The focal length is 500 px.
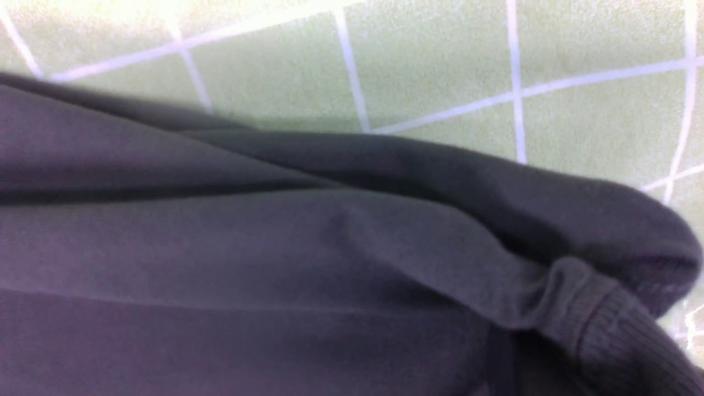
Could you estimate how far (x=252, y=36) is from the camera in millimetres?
144

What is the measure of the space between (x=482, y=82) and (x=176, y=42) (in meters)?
0.09

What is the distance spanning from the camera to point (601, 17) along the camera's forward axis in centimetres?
14.0

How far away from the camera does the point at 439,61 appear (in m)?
0.15

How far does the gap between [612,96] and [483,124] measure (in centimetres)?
3.9

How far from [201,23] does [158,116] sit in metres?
0.03

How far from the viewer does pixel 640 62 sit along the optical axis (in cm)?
14.7

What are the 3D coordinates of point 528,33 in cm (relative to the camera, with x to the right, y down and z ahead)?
(4.8, -5.0, 14.3)

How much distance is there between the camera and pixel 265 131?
15.6 centimetres

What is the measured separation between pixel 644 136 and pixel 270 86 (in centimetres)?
11.8

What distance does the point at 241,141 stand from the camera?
15.1cm

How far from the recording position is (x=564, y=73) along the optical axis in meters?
0.15

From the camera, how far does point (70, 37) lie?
145 millimetres

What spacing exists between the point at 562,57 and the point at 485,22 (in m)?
0.03

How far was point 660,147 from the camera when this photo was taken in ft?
0.53

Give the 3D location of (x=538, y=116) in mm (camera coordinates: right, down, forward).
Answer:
(55, -28, 156)

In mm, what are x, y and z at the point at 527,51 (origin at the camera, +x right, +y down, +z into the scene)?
(48, -45, 145)

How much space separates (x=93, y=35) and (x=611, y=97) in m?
0.15
